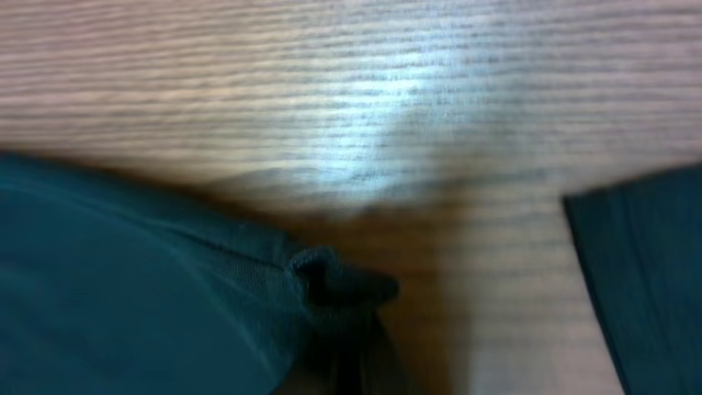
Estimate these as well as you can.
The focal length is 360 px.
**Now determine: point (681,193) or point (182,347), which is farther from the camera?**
point (182,347)

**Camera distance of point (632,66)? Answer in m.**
0.123 m

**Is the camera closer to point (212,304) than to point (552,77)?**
no

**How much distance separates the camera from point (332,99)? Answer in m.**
0.145 m

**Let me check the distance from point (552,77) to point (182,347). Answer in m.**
0.195 m

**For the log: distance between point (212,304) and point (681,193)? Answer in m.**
0.186 m

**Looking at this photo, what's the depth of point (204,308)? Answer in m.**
0.161 m

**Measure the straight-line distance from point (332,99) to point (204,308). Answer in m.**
0.109 m

